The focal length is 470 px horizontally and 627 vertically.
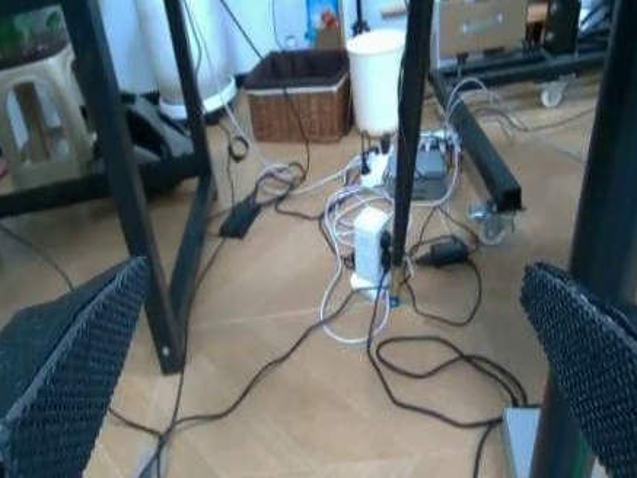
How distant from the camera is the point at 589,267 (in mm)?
340

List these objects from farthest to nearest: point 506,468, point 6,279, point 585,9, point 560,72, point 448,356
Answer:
point 585,9
point 560,72
point 6,279
point 448,356
point 506,468

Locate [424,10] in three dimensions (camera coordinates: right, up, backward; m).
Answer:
(0.193, 0.309, -0.885)

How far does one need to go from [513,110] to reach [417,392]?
127.8cm

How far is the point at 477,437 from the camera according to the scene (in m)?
0.921

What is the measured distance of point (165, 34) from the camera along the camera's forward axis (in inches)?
84.00

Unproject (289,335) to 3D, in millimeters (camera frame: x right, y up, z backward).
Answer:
(-73, -186, -1188)

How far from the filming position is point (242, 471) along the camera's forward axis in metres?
0.925

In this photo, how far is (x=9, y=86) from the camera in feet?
5.712

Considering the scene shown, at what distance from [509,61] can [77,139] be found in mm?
1705

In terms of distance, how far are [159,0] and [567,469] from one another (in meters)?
2.127

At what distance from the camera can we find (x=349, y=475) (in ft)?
2.929

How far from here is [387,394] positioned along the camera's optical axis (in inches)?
40.18

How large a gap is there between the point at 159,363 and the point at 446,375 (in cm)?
69.8

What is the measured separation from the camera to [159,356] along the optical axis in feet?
3.631

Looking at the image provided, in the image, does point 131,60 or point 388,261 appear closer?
point 388,261

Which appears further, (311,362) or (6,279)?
(6,279)

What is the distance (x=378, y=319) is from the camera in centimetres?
118.8

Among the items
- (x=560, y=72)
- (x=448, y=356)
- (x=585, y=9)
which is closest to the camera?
(x=448, y=356)

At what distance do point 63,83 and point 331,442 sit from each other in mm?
1502

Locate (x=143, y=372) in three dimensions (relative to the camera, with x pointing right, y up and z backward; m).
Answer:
(-0.439, -0.252, -1.159)

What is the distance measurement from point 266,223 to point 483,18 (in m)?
1.173

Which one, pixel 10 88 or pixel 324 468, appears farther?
pixel 10 88
